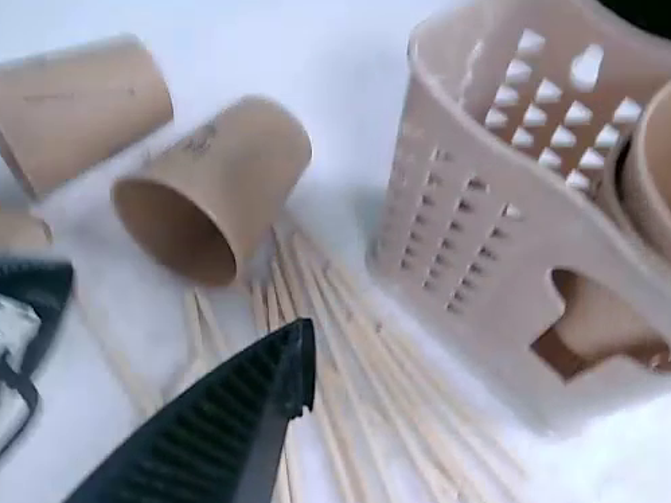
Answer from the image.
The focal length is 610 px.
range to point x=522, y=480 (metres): 0.294
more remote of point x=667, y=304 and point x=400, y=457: point x=400, y=457
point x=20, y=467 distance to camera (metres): 0.286
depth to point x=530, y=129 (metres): 0.292
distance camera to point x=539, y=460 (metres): 0.299
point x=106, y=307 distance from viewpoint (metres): 0.328
